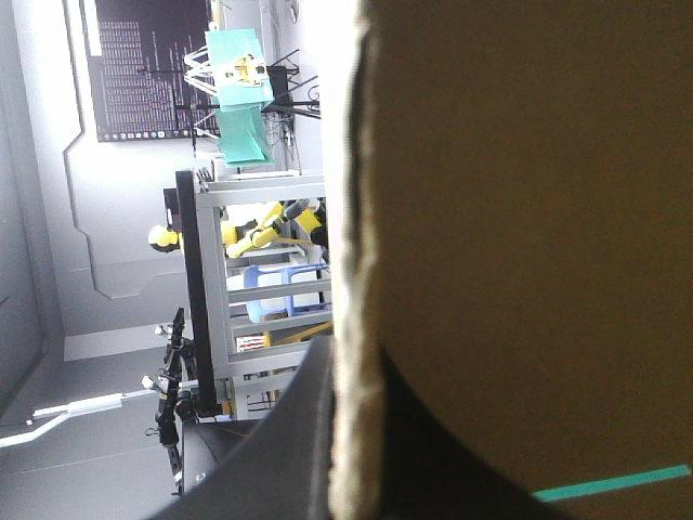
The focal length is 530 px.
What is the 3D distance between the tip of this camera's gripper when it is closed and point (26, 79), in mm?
4951

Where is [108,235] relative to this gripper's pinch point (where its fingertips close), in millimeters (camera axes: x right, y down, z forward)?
(-1966, -13, 4422)

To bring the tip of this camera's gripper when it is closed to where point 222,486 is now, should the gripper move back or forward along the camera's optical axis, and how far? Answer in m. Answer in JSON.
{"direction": "back", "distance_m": 0.055}

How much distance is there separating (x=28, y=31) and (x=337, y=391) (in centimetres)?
501.6

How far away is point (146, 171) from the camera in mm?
4516

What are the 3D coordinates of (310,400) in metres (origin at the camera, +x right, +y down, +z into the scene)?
(-0.005, 0.027, 0.088)

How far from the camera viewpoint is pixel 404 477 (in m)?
0.07

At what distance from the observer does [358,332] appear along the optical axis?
100 mm

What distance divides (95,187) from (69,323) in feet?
3.92

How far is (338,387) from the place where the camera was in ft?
0.31

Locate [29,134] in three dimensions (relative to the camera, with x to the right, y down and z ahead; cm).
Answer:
(-247.5, -78.2, 429.0)

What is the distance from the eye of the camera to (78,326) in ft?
15.23

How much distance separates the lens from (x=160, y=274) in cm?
469.5

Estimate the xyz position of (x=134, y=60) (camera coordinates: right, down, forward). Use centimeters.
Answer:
(-167.3, -140.1, 436.0)

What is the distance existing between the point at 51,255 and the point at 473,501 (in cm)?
505.4

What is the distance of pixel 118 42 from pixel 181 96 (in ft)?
2.01

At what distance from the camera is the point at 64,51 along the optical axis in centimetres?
425.6

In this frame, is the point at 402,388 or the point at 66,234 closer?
the point at 402,388

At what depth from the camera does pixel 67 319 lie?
461.1 centimetres

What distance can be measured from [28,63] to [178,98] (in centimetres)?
112.7

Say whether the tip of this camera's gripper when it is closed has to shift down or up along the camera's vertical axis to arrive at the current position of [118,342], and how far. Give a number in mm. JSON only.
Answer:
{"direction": "down", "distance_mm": 927}

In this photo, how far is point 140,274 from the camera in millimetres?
4657

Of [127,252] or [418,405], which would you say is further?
[127,252]

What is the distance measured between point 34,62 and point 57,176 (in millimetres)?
892
